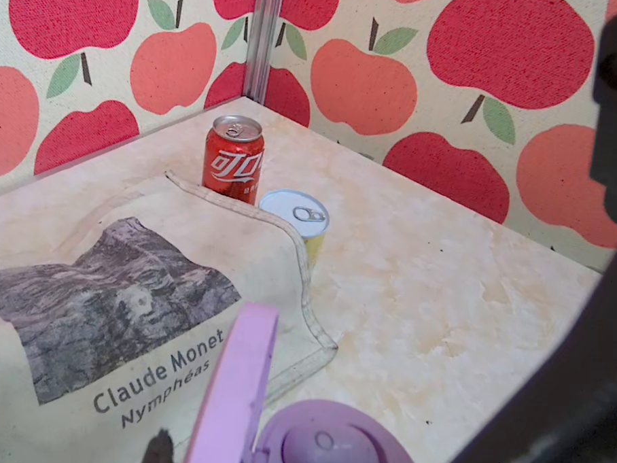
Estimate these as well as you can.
Of the yellow can at column 296, row 221 and the lilac charging case at column 394, row 457, which sits deeper in the scene? Reply in plain English. Answer: The yellow can is more distant.
Between the surface at column 72, row 120 and the red can at column 234, row 159, which is nearer the lens? Reply in plain English. Answer: The closer one is the red can at column 234, row 159.
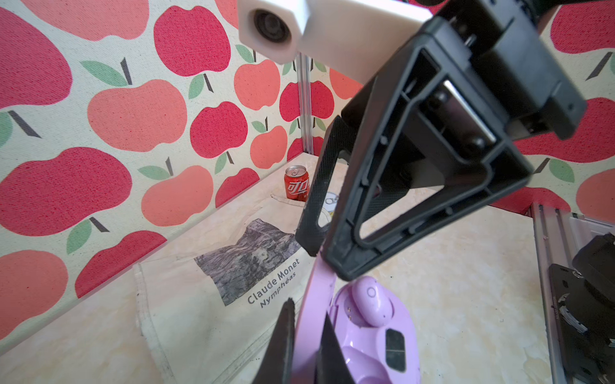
Of the open lilac charging case at column 376, row 348 and the printed cloth bag at column 199, row 300, which sits deeper in the scene? Reply in plain English. Answer: The printed cloth bag is more distant.
Between the raised lid at column 314, row 293 and the surface at column 82, row 189, which is nearer the lens? Reply in plain English. Answer: The closer one is the raised lid at column 314, row 293.
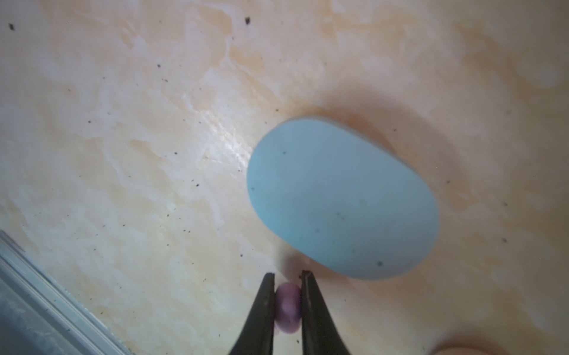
Of the surface at column 52, row 248 and the lilac earbud at column 288, row 307, which sits deeper in the scene? Reply in plain English. Answer: The surface at column 52, row 248 is more distant.
Between the blue case at column 342, row 196 and the surface at column 67, row 309, which is nearer the lens? Reply in plain English. Answer: The closer one is the blue case at column 342, row 196.
